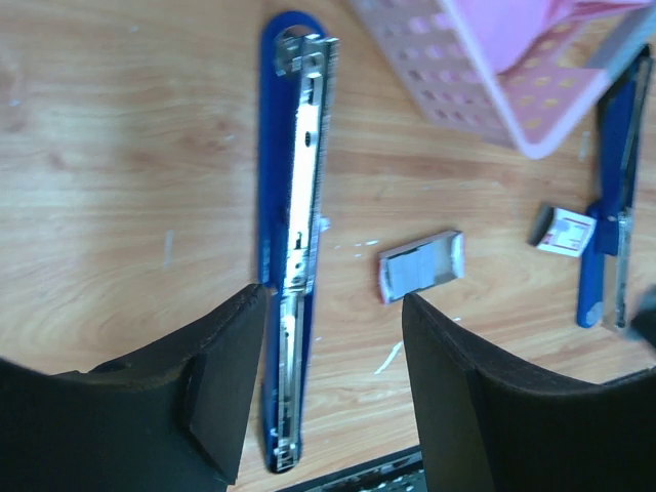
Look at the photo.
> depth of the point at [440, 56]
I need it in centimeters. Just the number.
18.7
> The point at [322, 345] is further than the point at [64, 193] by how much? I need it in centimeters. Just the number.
10.3
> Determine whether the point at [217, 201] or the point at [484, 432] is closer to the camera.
point at [484, 432]
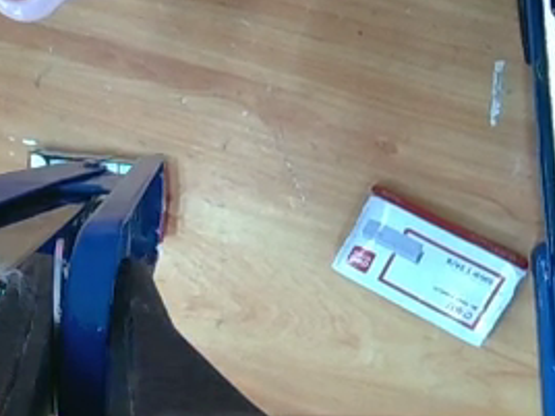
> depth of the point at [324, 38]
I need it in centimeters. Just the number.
35.3
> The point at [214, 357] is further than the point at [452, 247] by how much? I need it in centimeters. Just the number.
5.4
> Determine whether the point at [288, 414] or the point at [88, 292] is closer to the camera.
point at [88, 292]
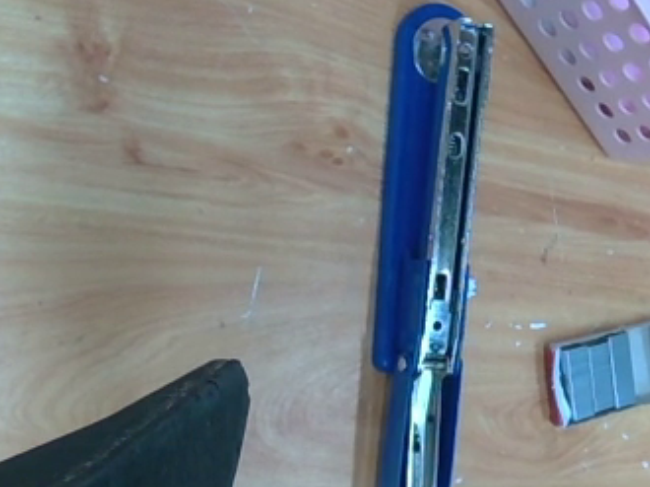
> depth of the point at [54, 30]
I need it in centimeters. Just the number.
28.3
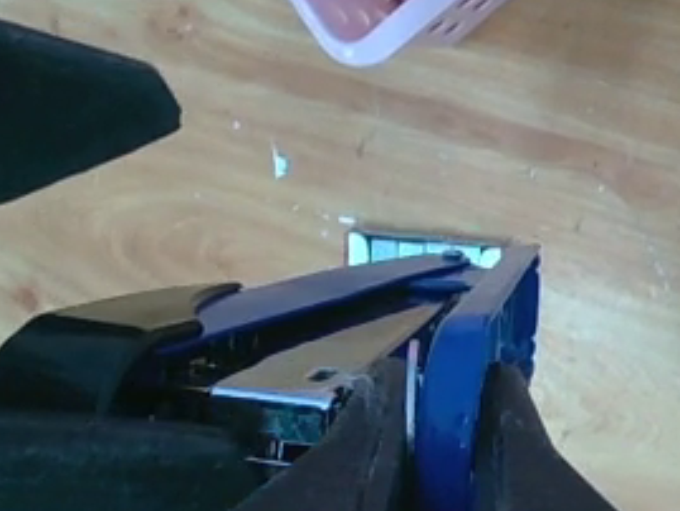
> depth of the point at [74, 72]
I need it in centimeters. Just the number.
18.7
